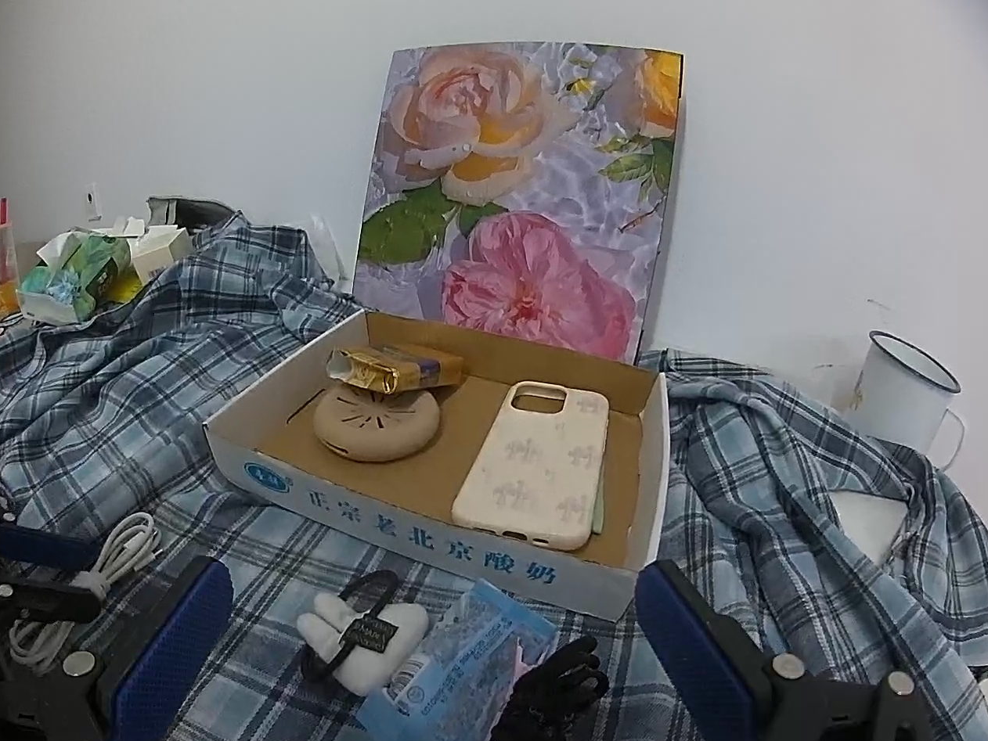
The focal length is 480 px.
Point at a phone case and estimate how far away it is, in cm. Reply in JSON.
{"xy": [532, 462], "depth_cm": 26.8}
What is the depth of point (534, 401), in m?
0.329
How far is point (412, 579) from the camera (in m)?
0.222
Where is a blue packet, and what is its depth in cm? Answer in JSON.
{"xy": [454, 688], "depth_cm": 14.8}
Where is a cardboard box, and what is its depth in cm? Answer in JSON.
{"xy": [431, 548], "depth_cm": 21.7}
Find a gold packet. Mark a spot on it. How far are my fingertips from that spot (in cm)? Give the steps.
Where the fingertips would meet: pixel (434, 555), depth: about 12.9 cm
Gold packet: pixel (392, 369), depth: about 28.9 cm
Ahead = object depth - fingertip depth = 28.9 - 12.9 = 16.0 cm
Right of the fingertips: about -2.4 cm
Down from the fingertips: about -6.8 cm
Total distance = sqrt(ahead^2 + right^2 + down^2) = sqrt(16.0^2 + (-2.4)^2 + (-6.8)^2) = 17.5 cm
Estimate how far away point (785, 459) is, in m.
0.233
